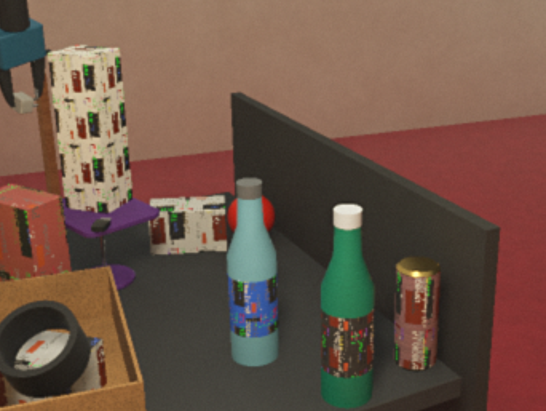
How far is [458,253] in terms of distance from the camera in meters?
0.973

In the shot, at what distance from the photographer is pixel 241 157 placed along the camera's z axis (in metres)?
1.573

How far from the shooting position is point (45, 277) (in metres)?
1.112

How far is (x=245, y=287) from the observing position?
989 mm

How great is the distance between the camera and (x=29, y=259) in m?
1.121

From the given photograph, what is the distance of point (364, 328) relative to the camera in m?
0.907

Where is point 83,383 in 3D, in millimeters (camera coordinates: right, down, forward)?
(-212, 199, 946)

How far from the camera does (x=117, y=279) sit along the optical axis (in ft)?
4.109

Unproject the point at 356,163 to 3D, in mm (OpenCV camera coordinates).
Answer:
(120, -59, 1165)

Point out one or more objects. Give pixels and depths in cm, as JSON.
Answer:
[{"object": "box", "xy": [189, 226], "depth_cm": 133.5}]

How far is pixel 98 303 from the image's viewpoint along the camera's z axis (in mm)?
1146
